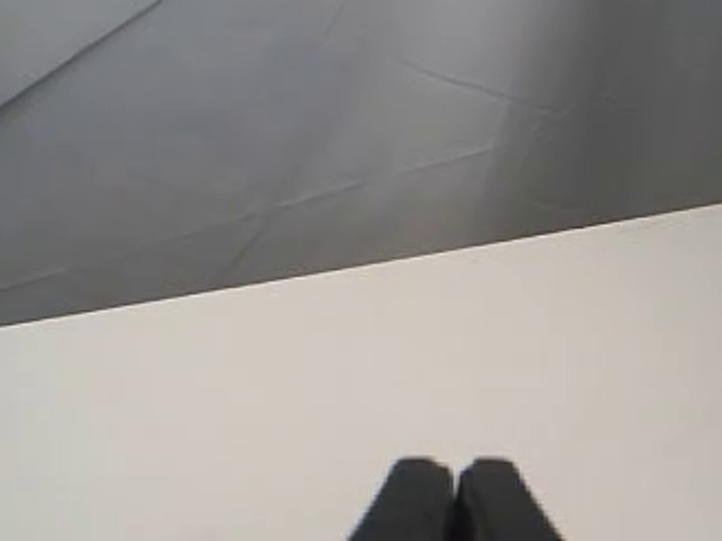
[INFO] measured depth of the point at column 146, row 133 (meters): 1.11
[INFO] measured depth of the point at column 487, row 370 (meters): 0.56
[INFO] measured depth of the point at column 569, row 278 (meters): 0.63
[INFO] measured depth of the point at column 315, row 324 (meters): 0.64
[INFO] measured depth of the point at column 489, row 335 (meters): 0.59
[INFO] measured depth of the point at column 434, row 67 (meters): 1.07
